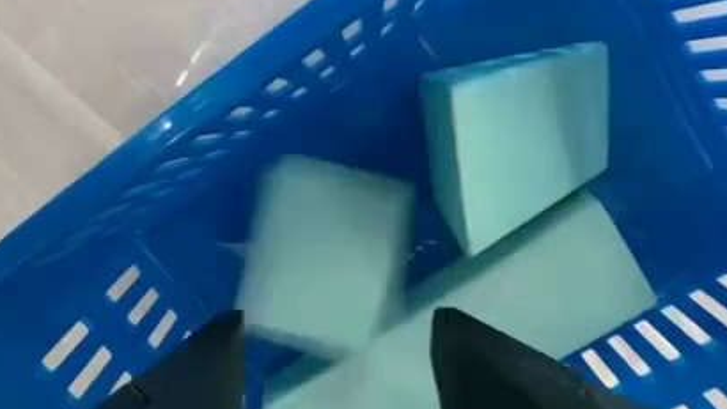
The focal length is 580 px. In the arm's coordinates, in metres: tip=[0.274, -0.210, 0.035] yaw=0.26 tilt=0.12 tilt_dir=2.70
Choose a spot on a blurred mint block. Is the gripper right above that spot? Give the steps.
Blurred mint block: pixel (323, 261)
Spot straight below the gripper: (354, 298)
Gap right in the image ≈ -0.007 m
Gap up in the image ≈ 0.008 m
Image right, in the arm's axes = (cos(yaw), sin(yaw)) = (cos(0.26), sin(0.26)) = (0.966, 0.257)
Image up, in the arm's axes = (-sin(yaw), cos(yaw)) = (-0.257, 0.966)
Move = gap right * image right + gap up * image up = -0.007 * (0.966, 0.257) + 0.008 * (-0.257, 0.966) = (-0.009, 0.006) m
Goal = tip + move = (0.274, -0.210) + (-0.009, 0.006) = (0.265, -0.204) m
Distance to move = sqrt((-0.009)^2 + 0.006^2) = 0.011 m
Lined up (within 0.02 m)? 0.011 < 0.02, so yes
